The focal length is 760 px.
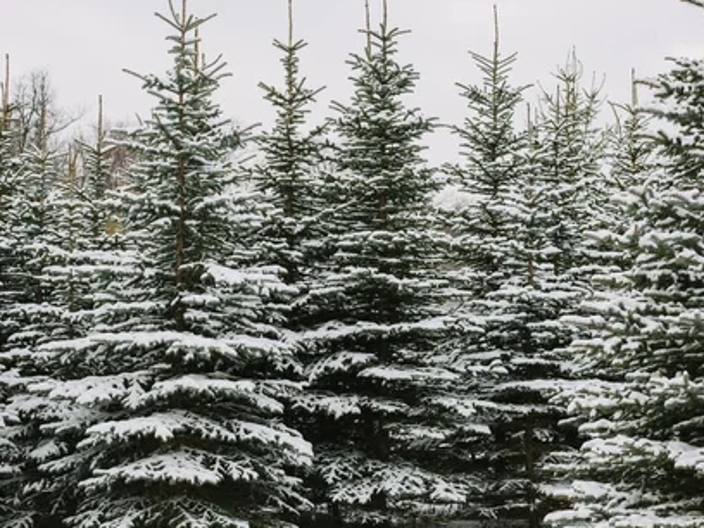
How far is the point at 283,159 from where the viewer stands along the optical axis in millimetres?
15589

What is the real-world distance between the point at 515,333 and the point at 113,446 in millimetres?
7655

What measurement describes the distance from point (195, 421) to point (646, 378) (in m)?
6.48

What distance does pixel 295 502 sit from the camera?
46.5 feet

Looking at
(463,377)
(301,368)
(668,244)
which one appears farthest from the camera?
(463,377)

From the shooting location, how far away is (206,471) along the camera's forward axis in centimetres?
1028

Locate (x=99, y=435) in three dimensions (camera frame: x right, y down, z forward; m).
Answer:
(-3.52, 2.39, 10.55)

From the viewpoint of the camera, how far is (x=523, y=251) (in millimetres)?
14762

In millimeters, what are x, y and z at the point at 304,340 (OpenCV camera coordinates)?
(-855, 1386, 13699)

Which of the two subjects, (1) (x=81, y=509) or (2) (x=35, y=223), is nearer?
(1) (x=81, y=509)

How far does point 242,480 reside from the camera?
38.4 ft

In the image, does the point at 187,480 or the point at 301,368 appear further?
the point at 301,368

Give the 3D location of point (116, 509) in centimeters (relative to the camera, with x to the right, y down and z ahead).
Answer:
(-333, 348, 1069)

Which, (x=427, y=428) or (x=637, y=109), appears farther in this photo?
(x=427, y=428)

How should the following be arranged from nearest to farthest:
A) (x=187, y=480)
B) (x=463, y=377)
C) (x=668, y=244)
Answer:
(x=668, y=244)
(x=187, y=480)
(x=463, y=377)

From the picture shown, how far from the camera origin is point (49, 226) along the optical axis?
17465 millimetres

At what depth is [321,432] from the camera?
14.7 metres

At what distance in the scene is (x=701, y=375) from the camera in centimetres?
739

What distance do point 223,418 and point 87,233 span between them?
7.69 metres

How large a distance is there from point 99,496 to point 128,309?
2823 mm

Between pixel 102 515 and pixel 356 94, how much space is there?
9090mm

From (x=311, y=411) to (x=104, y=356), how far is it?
155 inches

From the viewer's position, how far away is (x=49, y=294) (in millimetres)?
16548
